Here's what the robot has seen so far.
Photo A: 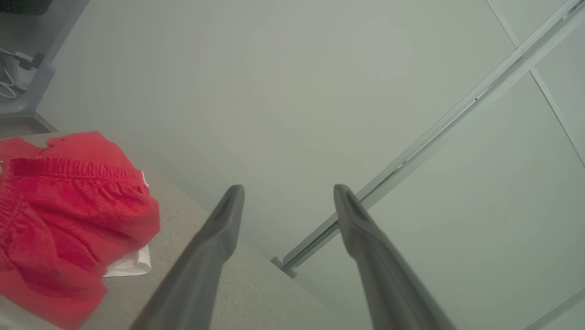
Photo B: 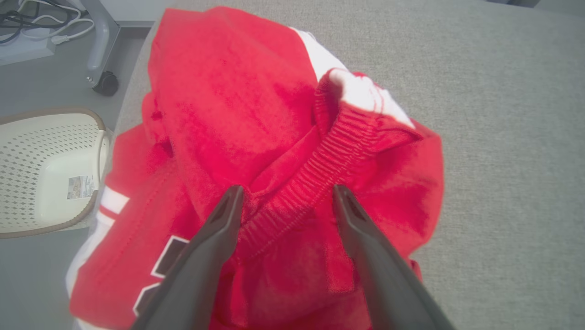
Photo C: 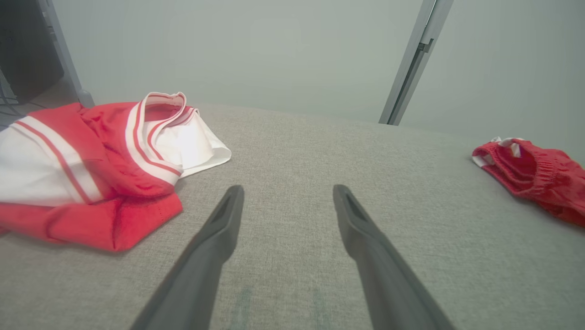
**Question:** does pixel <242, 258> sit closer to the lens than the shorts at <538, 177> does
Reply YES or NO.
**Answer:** YES.

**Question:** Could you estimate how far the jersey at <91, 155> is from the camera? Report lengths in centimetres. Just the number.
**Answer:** 16.0

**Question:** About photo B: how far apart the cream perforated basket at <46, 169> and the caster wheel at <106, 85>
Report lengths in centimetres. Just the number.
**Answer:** 24.8

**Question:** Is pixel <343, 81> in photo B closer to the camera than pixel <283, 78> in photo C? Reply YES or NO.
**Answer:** YES.

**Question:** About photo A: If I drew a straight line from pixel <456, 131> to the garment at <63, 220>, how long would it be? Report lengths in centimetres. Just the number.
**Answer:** 85.7

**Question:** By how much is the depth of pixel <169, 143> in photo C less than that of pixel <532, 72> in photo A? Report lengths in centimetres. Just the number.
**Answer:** 38.3

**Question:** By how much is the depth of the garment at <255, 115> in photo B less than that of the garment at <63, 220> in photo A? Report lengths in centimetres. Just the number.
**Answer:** 5.3

